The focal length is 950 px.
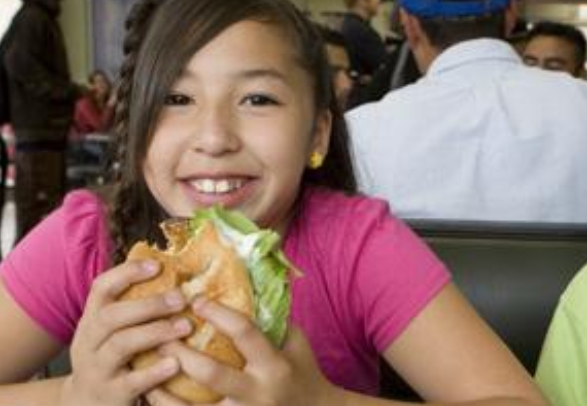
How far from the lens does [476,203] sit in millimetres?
2196

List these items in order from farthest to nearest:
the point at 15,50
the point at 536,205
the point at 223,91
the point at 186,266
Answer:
1. the point at 15,50
2. the point at 536,205
3. the point at 223,91
4. the point at 186,266

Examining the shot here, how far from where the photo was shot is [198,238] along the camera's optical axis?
2.94ft

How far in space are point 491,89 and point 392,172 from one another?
1.00ft

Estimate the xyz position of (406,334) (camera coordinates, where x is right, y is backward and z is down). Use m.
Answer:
(0.14, -1.18, 0.17)

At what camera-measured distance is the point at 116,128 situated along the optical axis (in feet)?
4.51

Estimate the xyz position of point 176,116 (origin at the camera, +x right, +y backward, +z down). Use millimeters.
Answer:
(-143, -1217, -106)

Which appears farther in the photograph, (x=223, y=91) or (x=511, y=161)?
(x=511, y=161)

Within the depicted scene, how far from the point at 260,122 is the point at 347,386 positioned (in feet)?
1.32

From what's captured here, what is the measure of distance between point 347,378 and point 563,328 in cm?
32

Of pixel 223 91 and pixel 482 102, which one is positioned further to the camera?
pixel 482 102

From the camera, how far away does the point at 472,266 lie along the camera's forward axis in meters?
1.57

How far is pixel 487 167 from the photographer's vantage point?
7.22 feet

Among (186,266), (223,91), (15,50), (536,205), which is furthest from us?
(15,50)

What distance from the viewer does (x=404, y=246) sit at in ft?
4.16

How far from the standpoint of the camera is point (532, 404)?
1.03 metres

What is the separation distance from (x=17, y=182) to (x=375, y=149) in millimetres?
4514

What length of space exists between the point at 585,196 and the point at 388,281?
1084mm

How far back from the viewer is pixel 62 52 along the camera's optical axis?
624 cm

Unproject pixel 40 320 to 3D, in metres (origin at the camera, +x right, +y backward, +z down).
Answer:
(-0.32, -1.27, 0.15)

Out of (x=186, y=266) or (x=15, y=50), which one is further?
(x=15, y=50)

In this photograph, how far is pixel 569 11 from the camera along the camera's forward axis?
365 inches

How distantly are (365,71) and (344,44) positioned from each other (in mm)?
269
